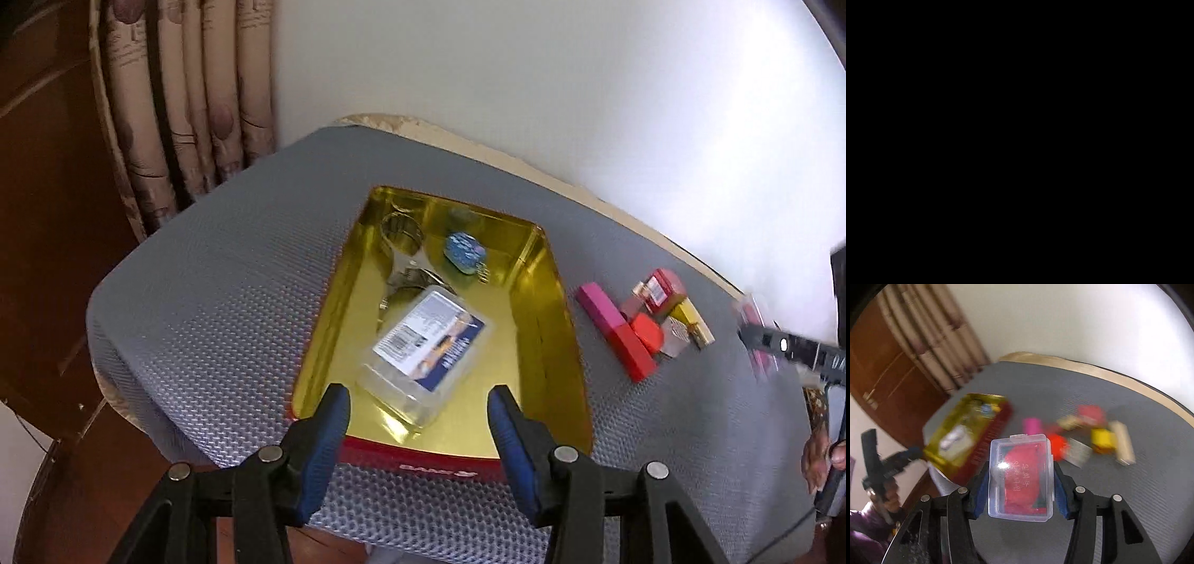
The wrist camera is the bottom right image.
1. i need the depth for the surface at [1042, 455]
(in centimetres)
Estimated at 9.8 cm.
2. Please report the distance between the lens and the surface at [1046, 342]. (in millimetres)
Close to 417 mm.
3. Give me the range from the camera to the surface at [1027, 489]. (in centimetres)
9.1 cm, roughly.
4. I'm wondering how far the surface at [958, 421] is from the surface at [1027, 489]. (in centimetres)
That's roughly 36.2 cm.
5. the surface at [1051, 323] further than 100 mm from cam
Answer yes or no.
yes
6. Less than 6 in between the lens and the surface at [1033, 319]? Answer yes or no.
no
